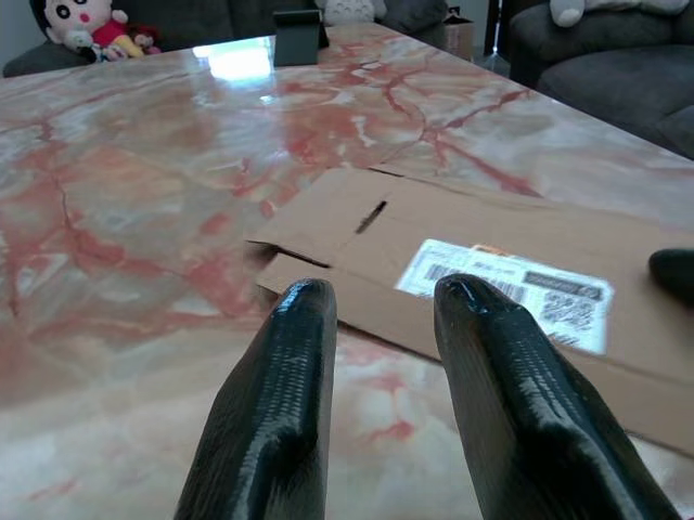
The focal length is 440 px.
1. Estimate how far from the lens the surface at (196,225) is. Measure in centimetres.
30.7 centimetres
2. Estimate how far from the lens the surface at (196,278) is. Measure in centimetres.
26.2 centimetres
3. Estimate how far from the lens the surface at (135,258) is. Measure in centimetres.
28.4 centimetres
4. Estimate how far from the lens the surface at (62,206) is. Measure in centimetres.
35.0 centimetres
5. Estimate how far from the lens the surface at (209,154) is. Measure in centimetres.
40.5 centimetres
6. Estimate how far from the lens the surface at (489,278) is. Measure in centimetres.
22.8 centimetres
